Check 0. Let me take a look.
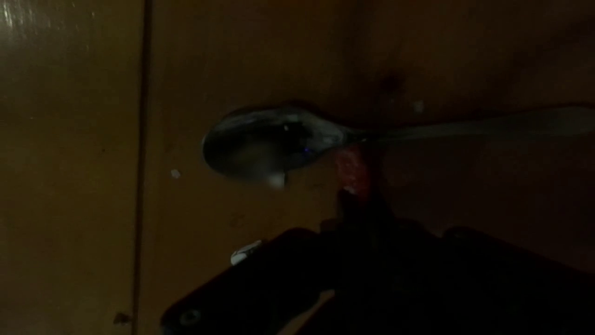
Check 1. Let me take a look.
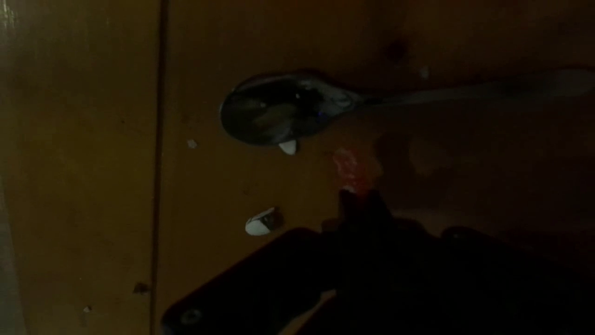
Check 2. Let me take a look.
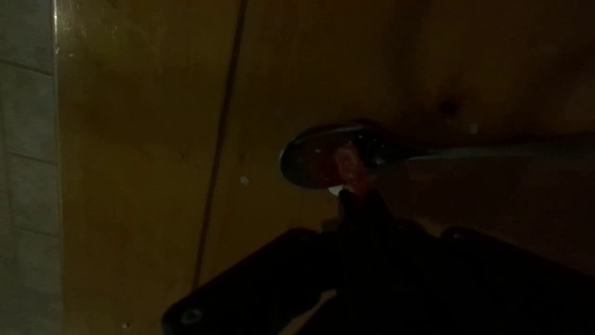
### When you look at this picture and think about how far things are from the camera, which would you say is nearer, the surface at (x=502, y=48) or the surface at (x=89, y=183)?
surface at (x=502, y=48)

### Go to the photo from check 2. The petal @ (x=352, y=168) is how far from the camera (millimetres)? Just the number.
151

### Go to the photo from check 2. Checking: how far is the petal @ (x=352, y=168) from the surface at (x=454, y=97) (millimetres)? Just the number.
57

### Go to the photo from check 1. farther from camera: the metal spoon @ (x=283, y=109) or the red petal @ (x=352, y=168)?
red petal

